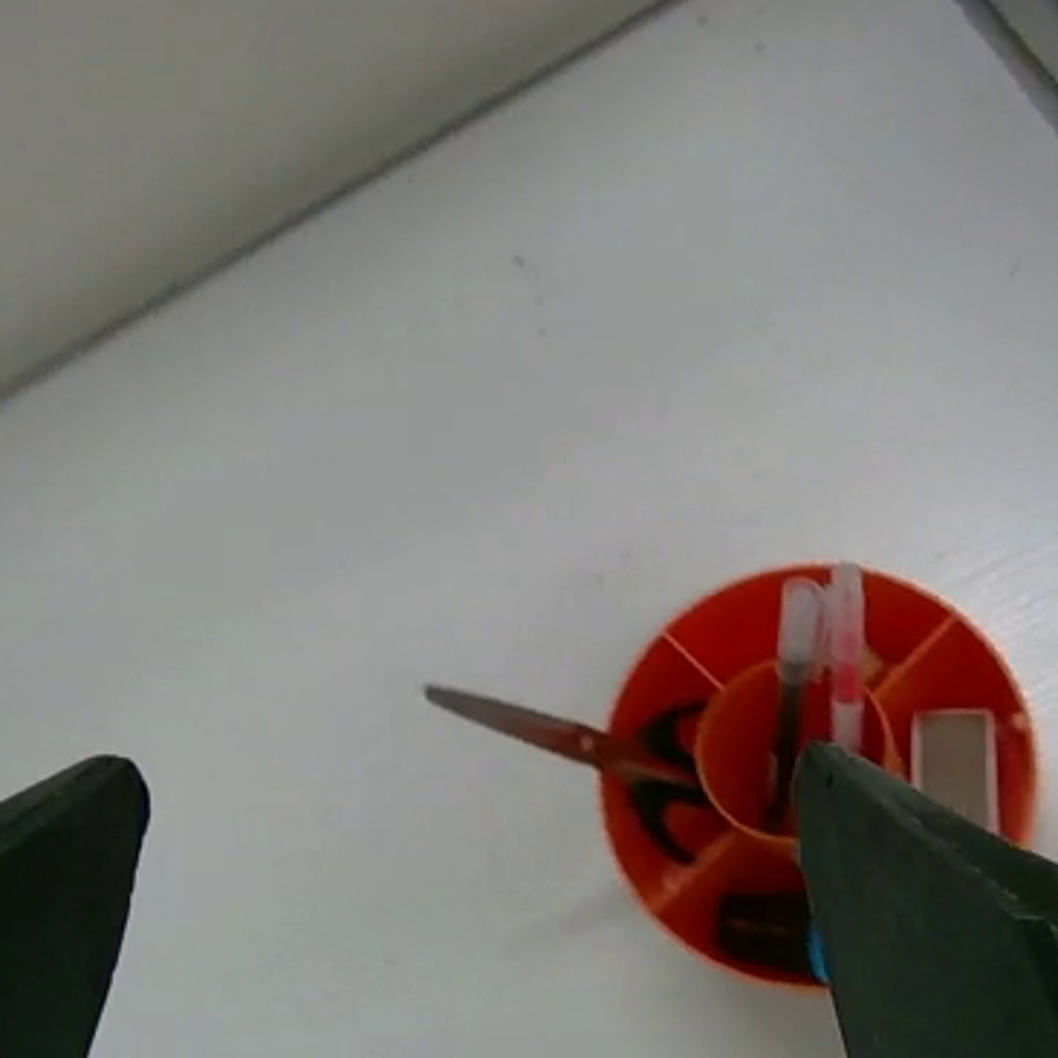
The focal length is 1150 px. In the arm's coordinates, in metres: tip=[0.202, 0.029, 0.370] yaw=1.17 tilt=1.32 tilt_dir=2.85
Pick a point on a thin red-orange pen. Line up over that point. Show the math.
Thin red-orange pen: at (845, 648)
Going straight down, the gripper lands at: (858, 1018)
Gap right in the image ≈ 0.028 m
Gap up in the image ≈ 0.097 m
Image right, in the arm's axes = (cos(yaw), sin(yaw)) = (cos(1.17), sin(1.17)) = (0.390, 0.921)
Image up, in the arm's axes = (-sin(yaw), cos(yaw)) = (-0.921, 0.390)
Move = gap right × image right + gap up × image up = 0.028 × (0.390, 0.921) + 0.097 × (-0.921, 0.390) = (-0.078, 0.064) m
New position = tip + move = (0.202, 0.029) + (-0.078, 0.064) = (0.124, 0.093) m
Distance to move = √((-0.078)² + 0.064²) = 0.101 m
Already lined up (within 0.02 m)? 0.101 ≥ 0.02, so no
